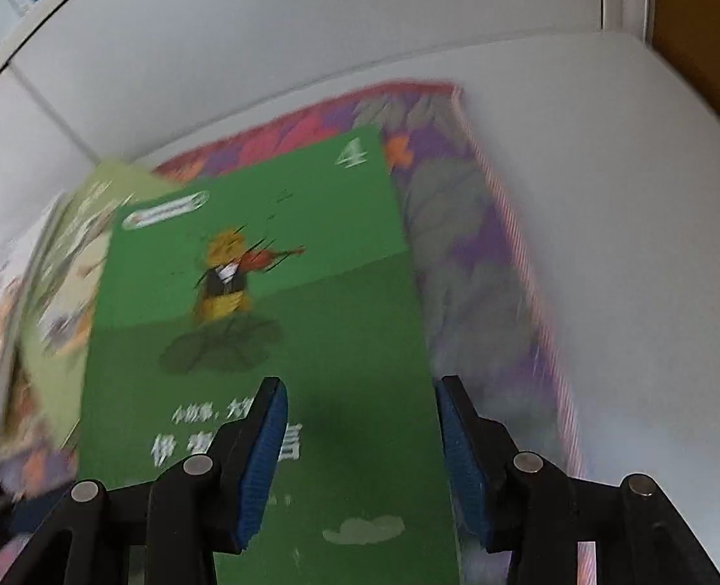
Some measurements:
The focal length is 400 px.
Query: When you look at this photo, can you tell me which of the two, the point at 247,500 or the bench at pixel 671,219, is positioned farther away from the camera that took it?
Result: bench at pixel 671,219
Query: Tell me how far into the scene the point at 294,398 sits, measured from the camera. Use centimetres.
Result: 13.9
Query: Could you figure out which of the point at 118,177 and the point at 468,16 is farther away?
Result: point at 118,177
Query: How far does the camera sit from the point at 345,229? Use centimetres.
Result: 17.0
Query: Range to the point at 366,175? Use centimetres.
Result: 18.3
